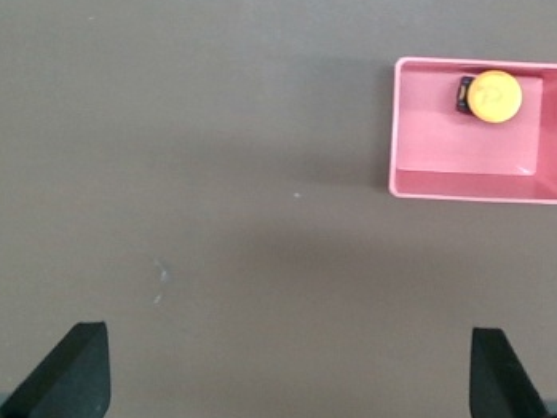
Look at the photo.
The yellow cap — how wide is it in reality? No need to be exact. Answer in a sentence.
The yellow cap has a width of 41 millimeters.

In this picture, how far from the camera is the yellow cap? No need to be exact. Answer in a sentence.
Looking through the camera, the yellow cap is about 470 millimeters away.

